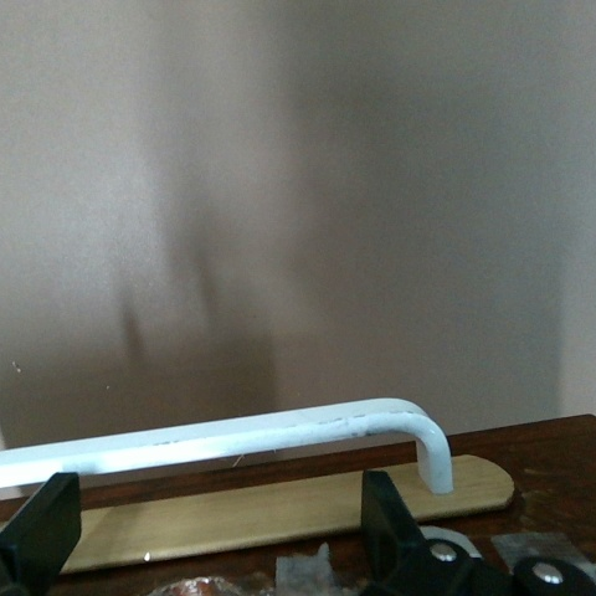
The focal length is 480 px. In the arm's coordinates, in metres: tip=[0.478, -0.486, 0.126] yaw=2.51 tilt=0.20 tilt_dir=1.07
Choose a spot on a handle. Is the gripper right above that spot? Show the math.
Handle: at (200, 438)
Where the gripper would land: (228, 343)
Offset right in the picture ≈ -0.006 m
Offset up in the picture ≈ 0.022 m (measured parallel to the ground, though from here the point appears below the landing spot)
Picture right, in the arm's axes = (cos(yaw), sin(yaw)) = (cos(2.51), sin(2.51)) = (-0.807, 0.590)
Picture up, in the arm's axes = (-sin(yaw), cos(yaw)) = (-0.590, -0.807)
Move = offset right × picture right + offset up × picture up = -0.006 × (-0.807, 0.590) + 0.022 × (-0.590, -0.807) = (-0.008, -0.021) m
Target = tip + move = (0.478, -0.486) + (-0.008, -0.021) = (0.470, -0.507) m
Distance to move = √((-0.008)² + (-0.021)²) = 0.022 m
Lined up (within 0.02 m)? 0.022 ≥ 0.02, so no
